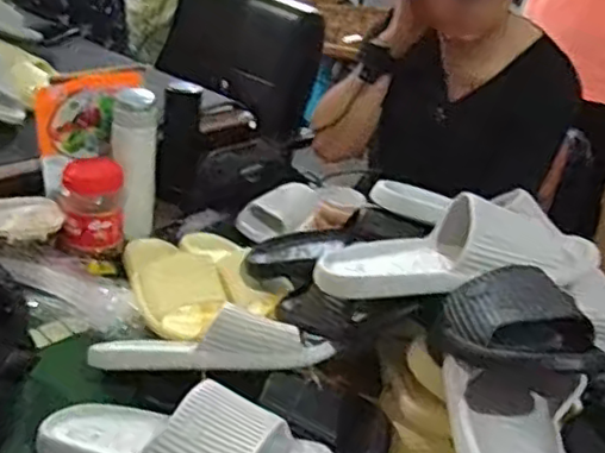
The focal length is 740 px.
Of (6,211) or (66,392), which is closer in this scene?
(66,392)

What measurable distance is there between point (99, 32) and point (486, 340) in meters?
1.570

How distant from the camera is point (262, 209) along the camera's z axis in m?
1.170

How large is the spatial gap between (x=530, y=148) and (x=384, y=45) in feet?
0.977

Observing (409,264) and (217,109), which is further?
(217,109)

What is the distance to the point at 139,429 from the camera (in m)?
0.734

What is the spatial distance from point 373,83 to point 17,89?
587 mm

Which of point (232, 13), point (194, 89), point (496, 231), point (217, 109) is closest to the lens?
point (496, 231)

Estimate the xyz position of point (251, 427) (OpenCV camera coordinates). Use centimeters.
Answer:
(-4.6, 18.3, 67.8)

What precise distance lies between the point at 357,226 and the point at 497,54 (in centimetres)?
50.2

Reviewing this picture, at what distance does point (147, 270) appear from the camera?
95.2cm

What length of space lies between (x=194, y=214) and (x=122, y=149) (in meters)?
0.184

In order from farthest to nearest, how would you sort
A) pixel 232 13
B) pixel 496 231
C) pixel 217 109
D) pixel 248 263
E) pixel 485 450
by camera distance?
pixel 232 13, pixel 217 109, pixel 248 263, pixel 496 231, pixel 485 450

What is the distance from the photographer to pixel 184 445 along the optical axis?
0.655 m

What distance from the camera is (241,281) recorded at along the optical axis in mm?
962

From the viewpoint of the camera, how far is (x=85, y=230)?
1.019 meters

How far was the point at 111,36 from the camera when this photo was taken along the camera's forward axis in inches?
74.97

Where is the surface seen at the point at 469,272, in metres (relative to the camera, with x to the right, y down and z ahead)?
(0.158, 0.044, 0.711)

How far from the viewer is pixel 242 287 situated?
95.7 centimetres

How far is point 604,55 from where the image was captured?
174.2cm

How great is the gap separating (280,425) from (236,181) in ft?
1.959

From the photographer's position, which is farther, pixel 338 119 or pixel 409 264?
pixel 338 119

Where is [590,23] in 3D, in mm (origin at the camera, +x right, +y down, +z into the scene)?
(658, -468, 1731)
